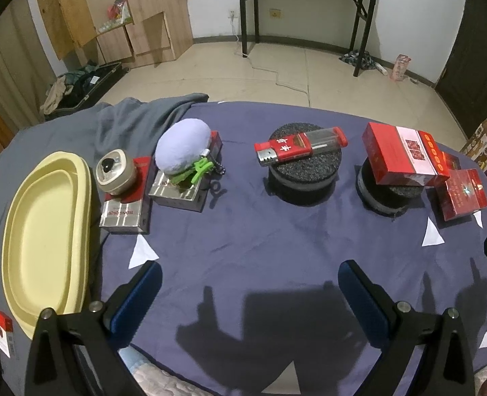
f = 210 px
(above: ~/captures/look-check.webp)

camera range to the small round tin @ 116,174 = 18.1 cm
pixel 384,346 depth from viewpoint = 5.0 cm
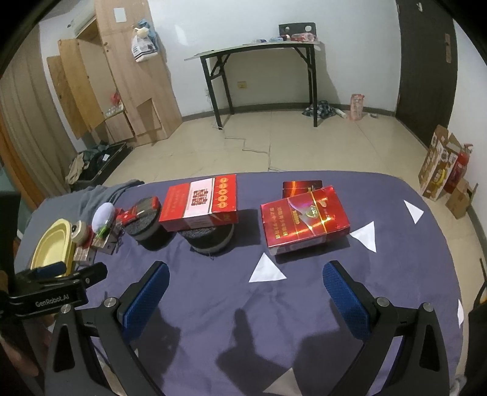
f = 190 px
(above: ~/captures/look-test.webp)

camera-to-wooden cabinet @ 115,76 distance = 96.1 cm
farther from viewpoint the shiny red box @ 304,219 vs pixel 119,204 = Pixel 119,204
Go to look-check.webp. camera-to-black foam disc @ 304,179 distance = 16.3 cm
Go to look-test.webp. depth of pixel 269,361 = 12.9 cm
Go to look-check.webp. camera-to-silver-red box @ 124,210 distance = 19.7 cm
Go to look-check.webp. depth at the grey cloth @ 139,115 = 27.4 cm
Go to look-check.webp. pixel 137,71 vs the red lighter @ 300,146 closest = The red lighter @ 300,146
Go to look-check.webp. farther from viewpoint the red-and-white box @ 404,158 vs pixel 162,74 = Pixel 162,74
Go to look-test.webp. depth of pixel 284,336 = 14.3 cm
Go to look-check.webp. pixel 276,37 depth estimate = 136.8 cm
